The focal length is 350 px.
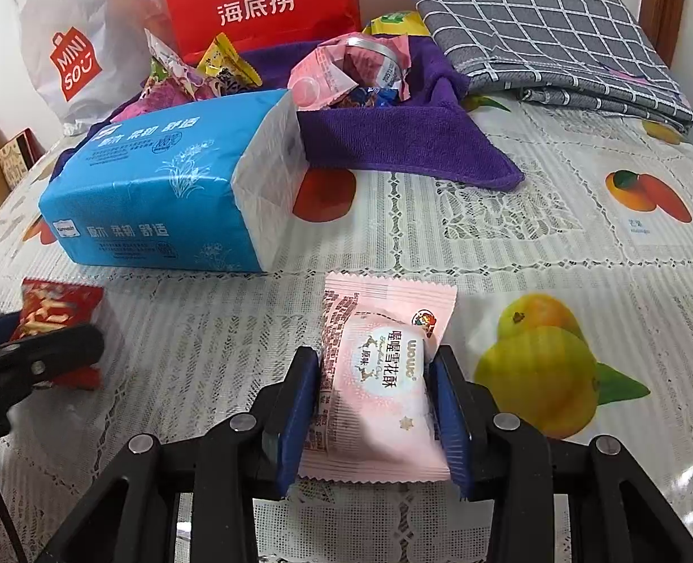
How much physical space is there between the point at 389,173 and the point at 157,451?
18.3cm

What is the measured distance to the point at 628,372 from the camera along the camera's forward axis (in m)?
0.10

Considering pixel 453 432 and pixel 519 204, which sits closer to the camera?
pixel 453 432

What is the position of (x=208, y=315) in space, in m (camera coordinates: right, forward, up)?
(-0.063, 0.150, -0.016)

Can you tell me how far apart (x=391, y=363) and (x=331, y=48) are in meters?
0.24

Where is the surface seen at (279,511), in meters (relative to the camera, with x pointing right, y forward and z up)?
(-0.023, 0.094, -0.075)

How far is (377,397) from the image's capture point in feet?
0.33

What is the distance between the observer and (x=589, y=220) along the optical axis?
0.16 meters

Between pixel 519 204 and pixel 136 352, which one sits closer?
pixel 136 352

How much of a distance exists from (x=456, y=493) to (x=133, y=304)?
0.17 metres

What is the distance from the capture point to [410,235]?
16.7cm

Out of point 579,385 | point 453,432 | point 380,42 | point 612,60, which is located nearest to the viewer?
point 453,432

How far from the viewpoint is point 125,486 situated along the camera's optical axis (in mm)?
55

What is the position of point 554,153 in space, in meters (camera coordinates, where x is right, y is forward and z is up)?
(0.146, 0.201, 0.090)

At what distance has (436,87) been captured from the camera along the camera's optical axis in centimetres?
21.4

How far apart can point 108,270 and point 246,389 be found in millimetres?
130

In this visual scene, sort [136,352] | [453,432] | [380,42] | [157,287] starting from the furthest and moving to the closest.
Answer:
[380,42] → [157,287] → [136,352] → [453,432]

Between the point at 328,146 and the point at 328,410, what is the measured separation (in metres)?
0.15

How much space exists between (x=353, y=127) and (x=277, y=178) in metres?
0.06

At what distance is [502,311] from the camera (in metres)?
0.13

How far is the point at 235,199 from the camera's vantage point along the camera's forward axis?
129 millimetres

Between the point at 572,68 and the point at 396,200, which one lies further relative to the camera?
the point at 572,68

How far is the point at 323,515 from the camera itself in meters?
0.09
